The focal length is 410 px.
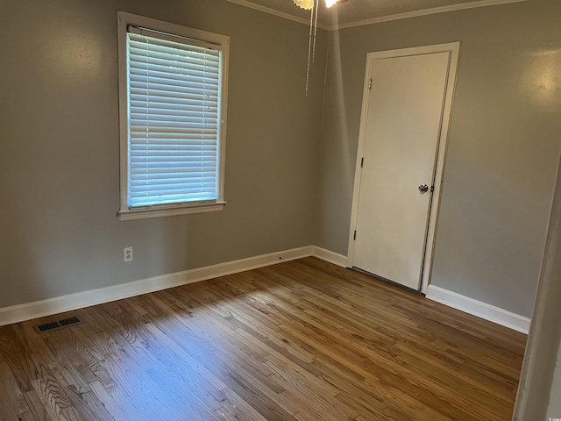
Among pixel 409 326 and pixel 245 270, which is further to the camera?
pixel 245 270

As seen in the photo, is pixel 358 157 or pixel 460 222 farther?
pixel 358 157

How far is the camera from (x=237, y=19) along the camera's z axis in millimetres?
3504

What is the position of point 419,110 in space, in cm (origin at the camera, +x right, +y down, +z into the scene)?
(122, -88, 357)

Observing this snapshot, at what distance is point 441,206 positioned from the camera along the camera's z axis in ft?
11.5

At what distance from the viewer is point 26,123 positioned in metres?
2.62

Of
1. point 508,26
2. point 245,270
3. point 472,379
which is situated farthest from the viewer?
point 245,270

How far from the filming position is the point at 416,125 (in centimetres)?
360

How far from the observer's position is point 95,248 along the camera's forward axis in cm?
307

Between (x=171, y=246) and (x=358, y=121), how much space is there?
217 cm

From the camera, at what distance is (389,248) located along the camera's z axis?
3.94 metres

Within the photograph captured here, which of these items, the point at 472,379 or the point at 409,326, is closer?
the point at 472,379

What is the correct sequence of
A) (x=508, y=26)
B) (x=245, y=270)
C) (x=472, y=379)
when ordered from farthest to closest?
(x=245, y=270)
(x=508, y=26)
(x=472, y=379)

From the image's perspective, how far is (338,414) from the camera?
2.08m

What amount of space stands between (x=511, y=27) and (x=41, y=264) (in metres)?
3.78

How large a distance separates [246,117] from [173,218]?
45.2 inches

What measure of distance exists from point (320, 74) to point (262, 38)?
0.83 m

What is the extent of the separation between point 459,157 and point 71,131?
2.97m

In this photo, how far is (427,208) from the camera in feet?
11.8

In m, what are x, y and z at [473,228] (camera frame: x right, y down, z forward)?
(1.58, 0.15, 3.31)

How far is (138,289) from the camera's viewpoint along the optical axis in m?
3.35

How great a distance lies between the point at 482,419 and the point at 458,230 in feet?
5.40

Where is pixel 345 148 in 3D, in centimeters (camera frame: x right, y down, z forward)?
(68, -64, 421)
